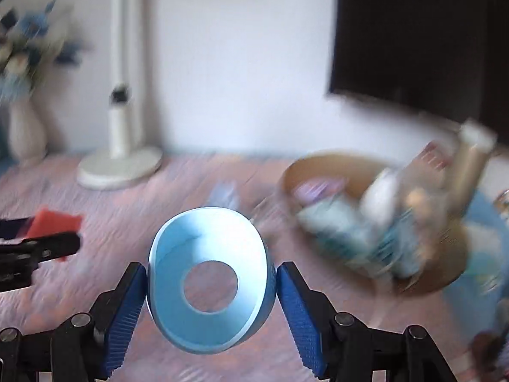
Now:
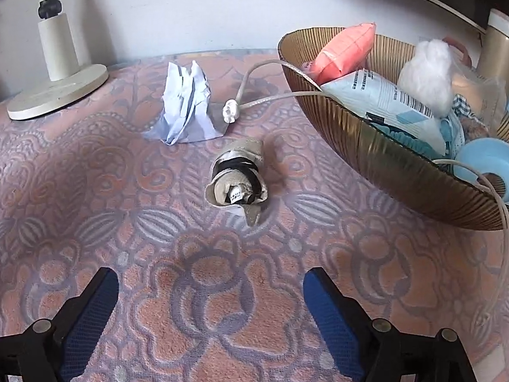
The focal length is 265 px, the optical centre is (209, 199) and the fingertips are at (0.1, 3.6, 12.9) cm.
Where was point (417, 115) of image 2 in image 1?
[356, 231]
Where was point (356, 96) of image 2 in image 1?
[319, 218]
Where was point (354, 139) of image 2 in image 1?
[310, 246]
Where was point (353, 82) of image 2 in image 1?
[322, 207]
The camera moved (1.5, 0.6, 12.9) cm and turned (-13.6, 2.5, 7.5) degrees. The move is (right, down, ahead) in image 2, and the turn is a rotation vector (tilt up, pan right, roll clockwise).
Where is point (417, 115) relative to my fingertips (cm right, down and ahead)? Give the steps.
In image 1: (356, 231)
Lens distortion: too large to triangulate
Estimated depth ~ 11.7 cm
Right of the camera ~ 12.5 cm
Down from the camera ~ -5.1 cm
Offset = (right, down, depth) - fingertips = (12.5, -5.1, 11.7) - (0.1, 3.6, 12.9) = (12.4, -8.7, -1.2) cm
Is that point where the fingertips would close? no
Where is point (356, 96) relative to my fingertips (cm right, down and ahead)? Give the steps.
In image 1: (319, 218)
Lens distortion: too large to triangulate
Estimated depth ~ 13.2 cm
Right of the camera ~ 8.8 cm
Down from the camera ~ -6.2 cm
Offset = (right, down, depth) - fingertips = (8.8, -6.2, 13.2) - (0.1, 3.6, 12.9) = (8.7, -9.8, 0.3) cm
Is that point where the fingertips would close? no
